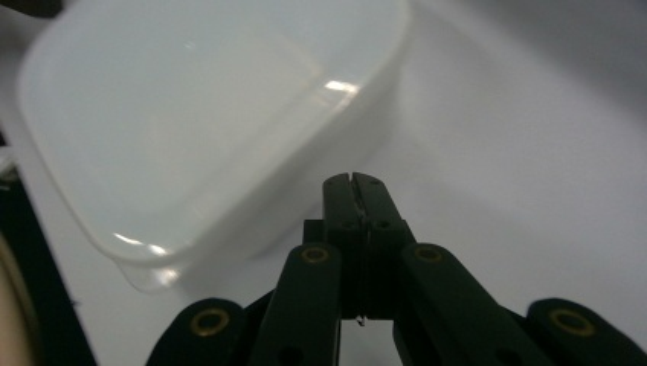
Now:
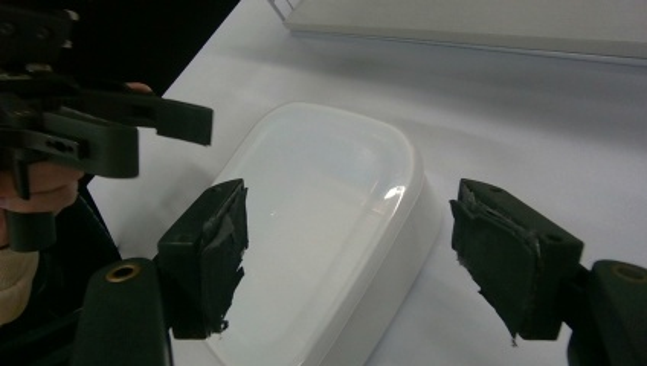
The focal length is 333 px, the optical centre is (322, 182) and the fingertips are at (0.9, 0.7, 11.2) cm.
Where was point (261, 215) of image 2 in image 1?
[171, 44]
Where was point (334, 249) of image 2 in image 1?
[259, 121]
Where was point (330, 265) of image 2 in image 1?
[249, 140]
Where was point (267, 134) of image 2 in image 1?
out of view
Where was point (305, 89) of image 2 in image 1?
out of view
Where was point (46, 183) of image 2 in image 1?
out of view
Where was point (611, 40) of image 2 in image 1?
out of view
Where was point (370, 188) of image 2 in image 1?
[325, 59]
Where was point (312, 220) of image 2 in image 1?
[238, 74]
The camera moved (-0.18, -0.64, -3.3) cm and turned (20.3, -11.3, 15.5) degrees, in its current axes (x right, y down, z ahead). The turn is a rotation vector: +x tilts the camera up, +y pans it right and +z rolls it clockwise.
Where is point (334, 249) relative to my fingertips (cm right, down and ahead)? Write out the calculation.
Same point in image 1: (259, 121)
Lens distortion: small
Without the rotation = (259, 121) rotated by (-20.3, 11.3, -15.5) degrees = (327, 249)
Parallax in x = 327 - 334 = -7 px, too small to triangulate
Depth by eye ≈ 13.3 cm
Right of the camera = (x - centre x) · depth / focal length = (334 - 322) · 13.3 / 333 = 0.5 cm
Down from the camera = (y - centre y) · depth / focal length = (249 - 182) · 13.3 / 333 = 2.7 cm
From the fingertips = (right, down, depth) - fingertips = (0.5, 2.7, 13.3) - (0.9, 0.7, 11.2) = (-0.4, 2.0, 2.1) cm
Between the fingers? no
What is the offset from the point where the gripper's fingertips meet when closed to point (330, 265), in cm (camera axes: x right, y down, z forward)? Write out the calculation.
Same point in image 1: (249, 140)
Lens distortion: small
Without the rotation = (249, 140) rotated by (-20.3, 11.3, -15.5) degrees = (322, 270)
Parallax in x = 322 - 330 = -8 px, too small to triangulate
Depth by eye ≈ 13.1 cm
Right of the camera = (x - centre x) · depth / focal length = (330 - 322) · 13.1 / 333 = 0.3 cm
Down from the camera = (y - centre y) · depth / focal length = (265 - 182) · 13.1 / 333 = 3.3 cm
From the fingertips = (right, down, depth) - fingertips = (0.3, 3.3, 13.1) - (0.9, 0.7, 11.2) = (-0.6, 2.6, 1.9) cm
Between the fingers? no
